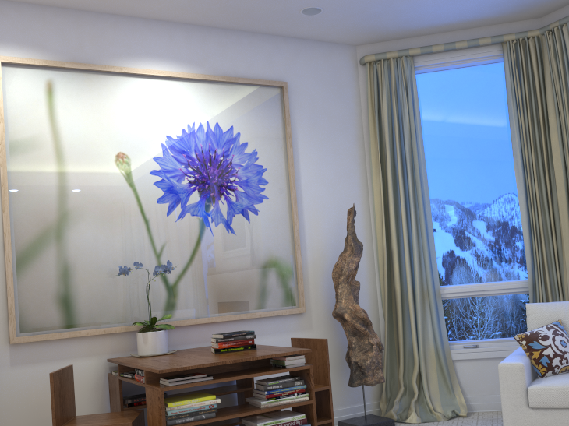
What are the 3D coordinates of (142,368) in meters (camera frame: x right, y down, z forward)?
(-0.64, 0.70, 3.13)

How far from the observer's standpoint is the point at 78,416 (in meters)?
3.39

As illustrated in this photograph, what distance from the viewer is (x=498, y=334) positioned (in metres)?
4.35

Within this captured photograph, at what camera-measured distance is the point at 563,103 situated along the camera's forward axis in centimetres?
419

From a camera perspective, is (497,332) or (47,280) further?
(497,332)

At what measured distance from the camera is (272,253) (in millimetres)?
4238

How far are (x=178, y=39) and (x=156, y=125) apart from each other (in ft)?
1.82

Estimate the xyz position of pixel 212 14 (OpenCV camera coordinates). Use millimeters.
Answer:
(-411, -1141, 4065)

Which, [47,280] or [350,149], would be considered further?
[350,149]

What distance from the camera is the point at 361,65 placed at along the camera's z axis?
4.73 m

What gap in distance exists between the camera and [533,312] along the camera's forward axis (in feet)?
11.9

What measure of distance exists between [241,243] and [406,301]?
1177mm

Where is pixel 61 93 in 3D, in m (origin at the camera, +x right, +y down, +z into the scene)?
(-1.18, -0.63, 3.79)

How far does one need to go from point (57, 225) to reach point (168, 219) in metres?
0.60

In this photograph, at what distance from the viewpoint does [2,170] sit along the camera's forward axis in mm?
3581

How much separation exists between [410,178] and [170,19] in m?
1.77

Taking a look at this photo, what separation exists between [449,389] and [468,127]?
173 centimetres

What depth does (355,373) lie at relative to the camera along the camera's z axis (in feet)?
13.6

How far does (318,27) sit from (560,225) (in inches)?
77.1

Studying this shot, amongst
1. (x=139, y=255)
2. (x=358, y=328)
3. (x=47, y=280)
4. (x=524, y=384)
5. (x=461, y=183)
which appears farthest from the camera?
(x=461, y=183)

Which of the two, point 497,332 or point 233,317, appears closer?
point 233,317

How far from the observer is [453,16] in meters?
4.32

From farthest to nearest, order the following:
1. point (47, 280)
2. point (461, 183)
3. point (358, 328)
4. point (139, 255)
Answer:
point (461, 183), point (358, 328), point (139, 255), point (47, 280)
